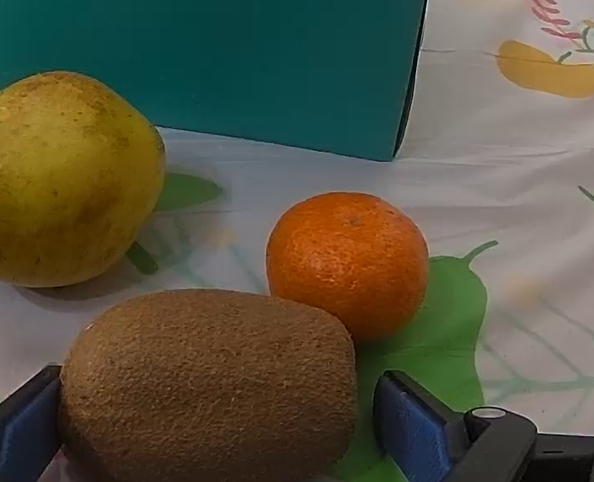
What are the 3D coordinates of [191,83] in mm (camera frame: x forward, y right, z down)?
(220, -37, -57)

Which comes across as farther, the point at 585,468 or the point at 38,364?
the point at 38,364

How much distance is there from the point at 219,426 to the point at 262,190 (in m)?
0.110

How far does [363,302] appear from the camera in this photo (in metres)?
0.157

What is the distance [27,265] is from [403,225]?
10.0 centimetres

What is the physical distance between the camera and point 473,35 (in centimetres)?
31.5

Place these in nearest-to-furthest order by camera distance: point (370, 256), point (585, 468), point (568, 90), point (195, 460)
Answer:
point (585, 468), point (195, 460), point (370, 256), point (568, 90)

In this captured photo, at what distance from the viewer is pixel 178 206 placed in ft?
0.685

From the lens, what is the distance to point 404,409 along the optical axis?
11.4 centimetres

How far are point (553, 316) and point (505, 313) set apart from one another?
1.7cm

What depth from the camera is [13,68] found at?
22.4 cm

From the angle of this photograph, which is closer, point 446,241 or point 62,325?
point 62,325

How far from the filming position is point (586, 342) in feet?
0.609

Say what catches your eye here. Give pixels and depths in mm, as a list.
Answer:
- mandarin (348,262): 158 mm

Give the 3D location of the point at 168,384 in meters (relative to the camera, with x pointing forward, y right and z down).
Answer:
(0.125, -0.026, 0.030)

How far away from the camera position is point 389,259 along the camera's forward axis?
0.521 ft

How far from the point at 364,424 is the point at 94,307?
0.084 metres

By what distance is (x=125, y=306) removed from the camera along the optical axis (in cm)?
13.8
